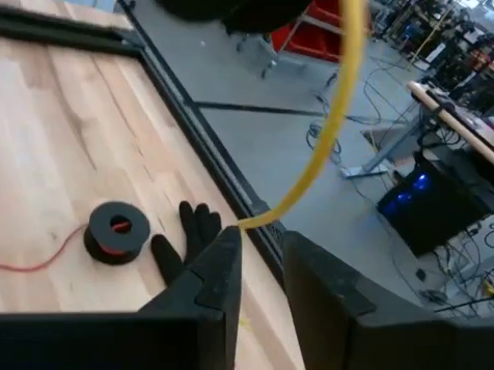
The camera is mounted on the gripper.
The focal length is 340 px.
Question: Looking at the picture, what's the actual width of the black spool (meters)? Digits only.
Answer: 0.062

